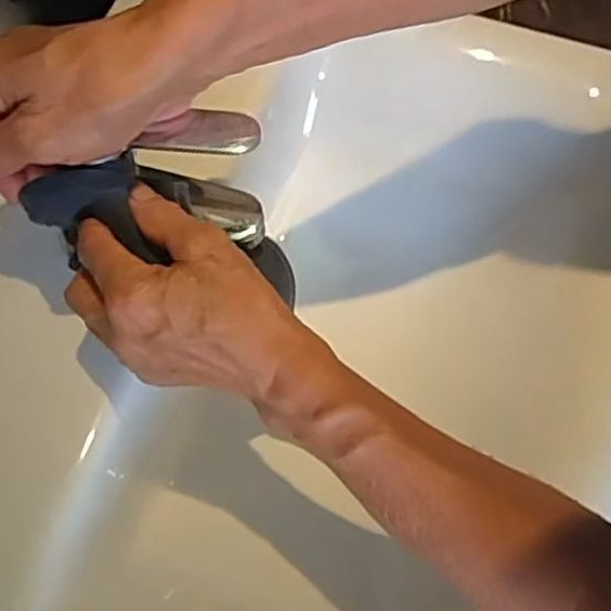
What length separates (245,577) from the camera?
16.99 inches

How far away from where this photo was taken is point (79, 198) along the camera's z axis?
335mm

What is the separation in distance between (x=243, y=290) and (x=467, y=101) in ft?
1.064

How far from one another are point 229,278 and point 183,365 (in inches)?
1.87

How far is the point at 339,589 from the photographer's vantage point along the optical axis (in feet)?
1.414

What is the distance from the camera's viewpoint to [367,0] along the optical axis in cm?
31.3

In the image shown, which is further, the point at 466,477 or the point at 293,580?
the point at 293,580

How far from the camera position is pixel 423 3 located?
0.321 metres

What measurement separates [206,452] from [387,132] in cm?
29.5

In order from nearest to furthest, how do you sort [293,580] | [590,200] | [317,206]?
[293,580], [590,200], [317,206]

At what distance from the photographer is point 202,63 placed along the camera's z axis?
311 mm

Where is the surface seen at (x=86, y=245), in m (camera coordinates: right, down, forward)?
(-0.107, -0.027, 0.330)

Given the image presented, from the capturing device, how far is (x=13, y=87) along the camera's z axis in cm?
30.0

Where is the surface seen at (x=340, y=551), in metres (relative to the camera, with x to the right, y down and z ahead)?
(0.024, 0.174, 0.458)

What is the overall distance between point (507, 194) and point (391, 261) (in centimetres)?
10.1

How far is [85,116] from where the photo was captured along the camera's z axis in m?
0.301

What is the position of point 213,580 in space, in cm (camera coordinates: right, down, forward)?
(-6.1, 18.2, 42.6)

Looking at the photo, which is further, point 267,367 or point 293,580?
point 293,580

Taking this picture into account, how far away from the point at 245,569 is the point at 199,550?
3.4 cm

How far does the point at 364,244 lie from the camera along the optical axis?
1.882 feet

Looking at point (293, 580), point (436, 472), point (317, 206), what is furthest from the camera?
point (317, 206)

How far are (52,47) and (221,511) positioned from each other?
0.318 metres

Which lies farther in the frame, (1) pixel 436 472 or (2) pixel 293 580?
(2) pixel 293 580
